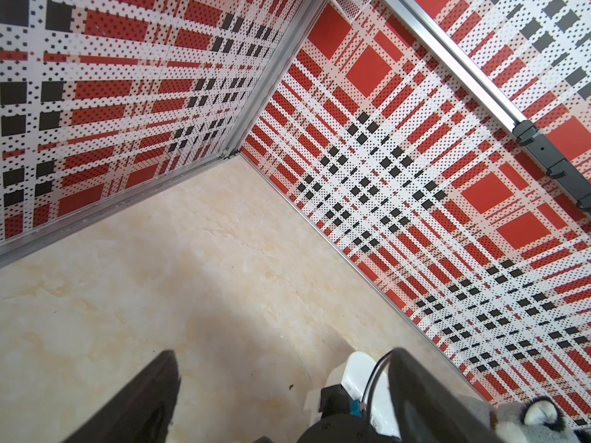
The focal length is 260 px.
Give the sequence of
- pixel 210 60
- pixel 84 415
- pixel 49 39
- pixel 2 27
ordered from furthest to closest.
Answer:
pixel 210 60 > pixel 84 415 > pixel 49 39 > pixel 2 27

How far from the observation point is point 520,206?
22.91 inches

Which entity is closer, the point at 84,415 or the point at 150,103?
the point at 84,415

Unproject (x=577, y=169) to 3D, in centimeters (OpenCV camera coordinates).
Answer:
(53.2, -9.4, 51.5)

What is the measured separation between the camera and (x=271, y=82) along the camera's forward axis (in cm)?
60.1

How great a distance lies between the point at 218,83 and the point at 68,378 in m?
0.458

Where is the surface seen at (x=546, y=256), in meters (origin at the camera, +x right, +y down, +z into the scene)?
(0.559, 0.072, 0.609)

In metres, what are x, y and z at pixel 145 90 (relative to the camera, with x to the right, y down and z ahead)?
(-0.202, -0.166, 0.333)

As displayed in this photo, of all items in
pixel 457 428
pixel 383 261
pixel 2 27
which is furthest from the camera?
pixel 383 261

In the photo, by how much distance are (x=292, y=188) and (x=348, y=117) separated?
23.7 cm

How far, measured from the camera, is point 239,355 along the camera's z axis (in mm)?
383

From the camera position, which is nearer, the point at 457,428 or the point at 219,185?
the point at 457,428

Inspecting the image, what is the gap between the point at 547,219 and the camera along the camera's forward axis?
57.6 centimetres

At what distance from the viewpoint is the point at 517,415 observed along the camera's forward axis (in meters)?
0.448

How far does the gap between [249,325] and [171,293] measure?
13.2cm

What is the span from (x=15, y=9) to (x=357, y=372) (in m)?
0.568

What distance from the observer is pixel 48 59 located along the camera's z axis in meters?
0.214

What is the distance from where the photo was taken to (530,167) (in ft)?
1.781

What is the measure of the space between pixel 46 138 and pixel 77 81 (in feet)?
0.228

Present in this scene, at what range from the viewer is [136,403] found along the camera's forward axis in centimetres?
6.9

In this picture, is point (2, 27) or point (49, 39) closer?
point (2, 27)

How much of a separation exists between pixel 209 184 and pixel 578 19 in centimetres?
68.8

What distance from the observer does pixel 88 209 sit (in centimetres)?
39.9
